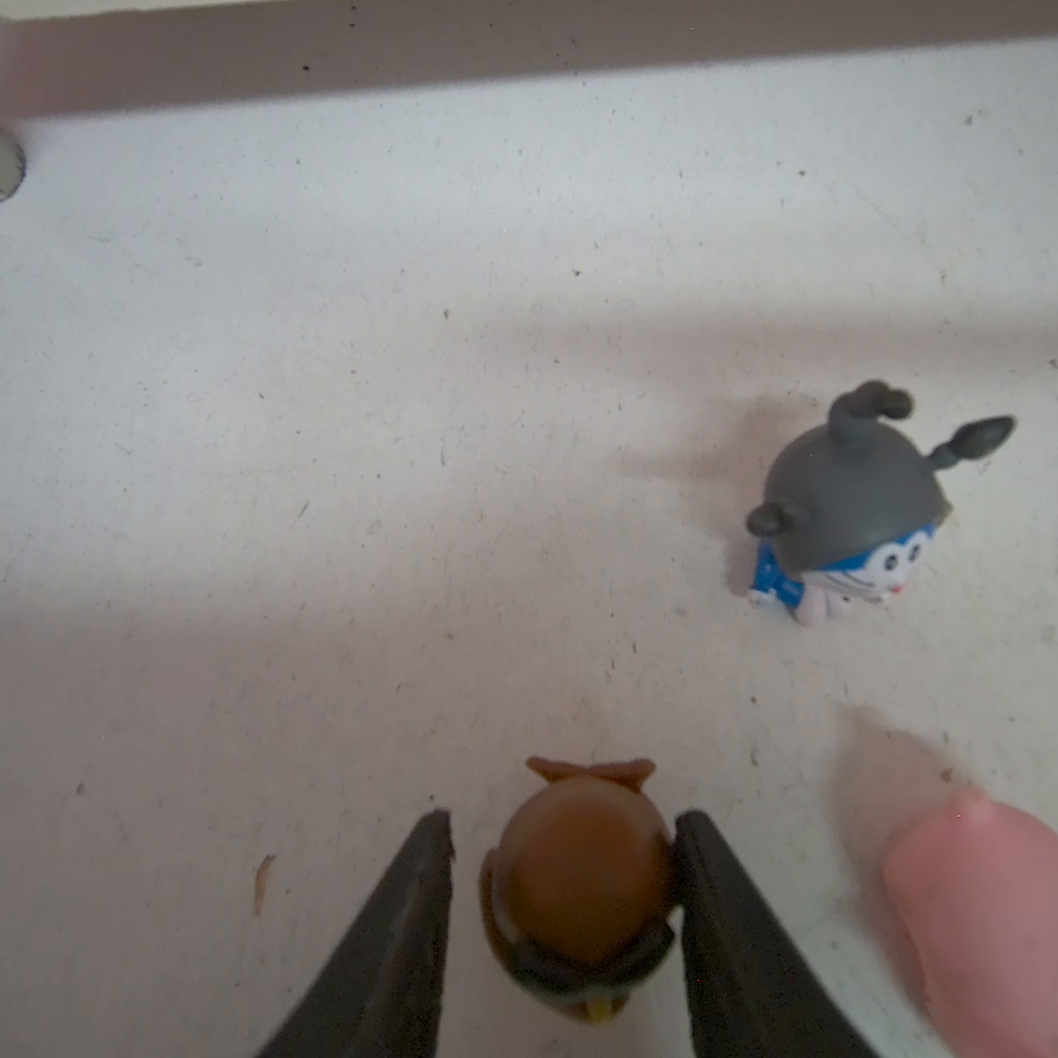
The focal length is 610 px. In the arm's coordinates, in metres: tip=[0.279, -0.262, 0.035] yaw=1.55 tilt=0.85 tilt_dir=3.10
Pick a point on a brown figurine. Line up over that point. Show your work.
Brown figurine: at (577, 881)
Spot straight below the gripper: (560, 847)
Error right in the image ≈ 0.002 m
Error up in the image ≈ -0.002 m
Image right, in the arm's axes = (cos(yaw), sin(yaw)) = (cos(1.55), sin(1.55)) = (0.021, 1.000)
Image up, in the arm's axes = (-sin(yaw), cos(yaw)) = (-1.000, 0.021)
Move = error right × image right + error up × image up = 0.002 × (0.021, 1.000) + (-0.002) × (-1.000, 0.021) = (0.002, 0.002) m
Goal = tip + move = (0.279, -0.262) + (0.002, 0.002) = (0.281, -0.260) m
Length of the move = √(0.002² + 0.002²) = 0.003 m
Lined up before the move (within 0.02 m)? 0.003 < 0.02, so yes
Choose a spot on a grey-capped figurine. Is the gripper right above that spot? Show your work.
Grey-capped figurine: at (848, 507)
Spot straight below the gripper: (560, 847)
Error right in the image ≈ 0.046 m
Error up in the image ≈ 0.048 m
Image right, in the arm's axes = (cos(yaw), sin(yaw)) = (cos(1.55), sin(1.55)) = (0.021, 1.000)
Image up, in the arm's axes = (-sin(yaw), cos(yaw)) = (-1.000, 0.021)
Move = error right × image right + error up × image up = 0.046 × (0.021, 1.000) + 0.048 × (-1.000, 0.021) = (-0.047, 0.047) m
Goal = tip + move = (0.279, -0.262) + (-0.047, 0.047) = (0.232, -0.215) m
Length of the move = √((-0.047)² + 0.047²) = 0.066 m
Lined up (within 0.02 m)? 0.066 ≥ 0.02, so no
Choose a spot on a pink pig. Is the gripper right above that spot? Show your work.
Pink pig: at (1004, 922)
Spot straight below the gripper: (560, 847)
Error right in the image ≈ 0.067 m
Error up in the image ≈ -0.010 m
Image right, in the arm's axes = (cos(yaw), sin(yaw)) = (cos(1.55), sin(1.55)) = (0.021, 1.000)
Image up, in the arm's axes = (-sin(yaw), cos(yaw)) = (-1.000, 0.021)
Move = error right × image right + error up × image up = 0.067 × (0.021, 1.000) + (-0.010) × (-1.000, 0.021) = (0.011, 0.067) m
Goal = tip + move = (0.279, -0.262) + (0.011, 0.067) = (0.290, -0.195) m
Length of the move = √(0.011² + 0.067²) = 0.068 m
Lined up (within 0.02 m)? 0.068 ≥ 0.02, so no
